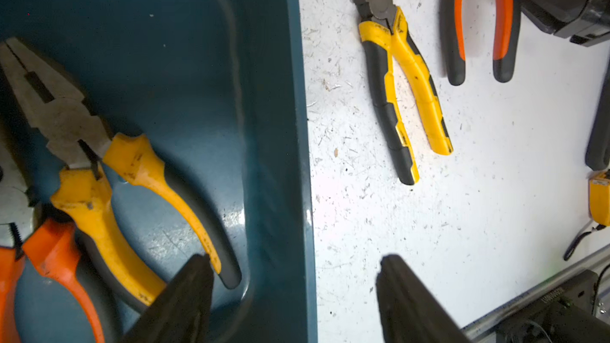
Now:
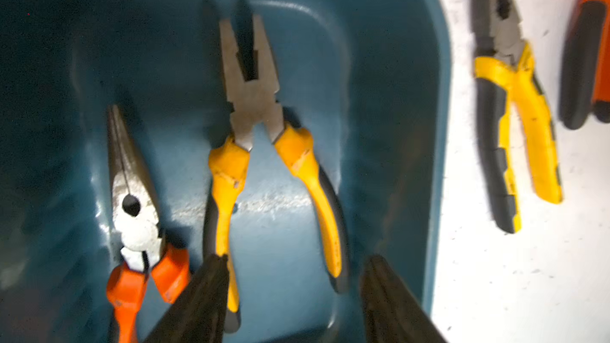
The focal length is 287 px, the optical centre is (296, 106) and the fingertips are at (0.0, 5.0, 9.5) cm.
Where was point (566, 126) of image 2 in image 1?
[450, 84]
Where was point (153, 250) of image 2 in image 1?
[23, 220]
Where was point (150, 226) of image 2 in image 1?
[17, 194]
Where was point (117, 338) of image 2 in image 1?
out of view
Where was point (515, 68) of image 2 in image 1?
[391, 30]
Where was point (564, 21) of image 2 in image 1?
out of view
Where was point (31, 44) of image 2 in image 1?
out of view
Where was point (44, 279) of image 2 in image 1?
out of view
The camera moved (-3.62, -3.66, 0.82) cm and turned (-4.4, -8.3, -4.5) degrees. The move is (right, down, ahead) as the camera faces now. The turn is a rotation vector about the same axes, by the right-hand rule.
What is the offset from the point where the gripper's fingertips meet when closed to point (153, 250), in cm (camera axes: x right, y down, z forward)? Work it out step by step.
In image 1: (23, 220)
Lens distortion: small
Corrected for the turn = (23, 220) rotated by (4.4, 8.3, 4.5) degrees = (92, 167)
Parallax in y = 167 − 250 = -83 px
Pixels from centre = 167 − 106 = 61 px
Depth = (focal length × move down − pixels from centre × move ahead) / parallax = (287 × (-3.66) − 61 × 0.82) / (-83) = (-1050.42 − 50.02) / (-83) = -1100.44 / (-83) = 13.3 cm
Right of the camera ≈ -6.7 cm
Down from the camera ≈ 6.2 cm
From the fingertips = (right, down, depth) − fingertips = (-6.7, 6.2, 13.3) − (0.0, 5.0, 9.5) = (-6.7, 1.2, 3.8) cm
Would the fingertips close on that exact spot? no
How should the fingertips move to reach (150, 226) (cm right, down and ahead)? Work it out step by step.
In image 1: (17, 194)
Lens distortion: small
Corrected for the turn = (17, 194) rotated by (4.4, 8.3, 4.5) degrees = (88, 144)
Parallax in y = 144 − 226 = -82 px
Pixels from centre = 144 − 106 = 38 px
Depth = (focal length × move down − pixels from centre × move ahead) / parallax = (287 × (-3.66) − 38 × 0.82) / (-82) = (-1050.42 − 31.16) / (-82) = -1081.58 / (-82) = 13.2 cm
Right of the camera ≈ -6.7 cm
Down from the camera ≈ 5.2 cm
From the fingertips = (right, down, depth) − fingertips = (-6.7, 5.2, 13.2) − (0.0, 5.0, 9.5) = (-6.7, 0.2, 3.7) cm
Would the fingertips close on that exact spot? no
